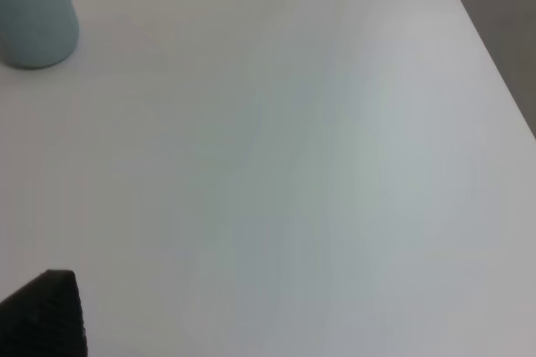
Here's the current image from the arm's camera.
How far does the TCP still need to travel forward to reach the level of the cup near [26, 6]? (Unit: centimeters)
about 33.4 centimeters

How far across, left or right, is the cup near [26, 6] from the jaws? (Unit: centimeters)
left: 18.3 centimeters

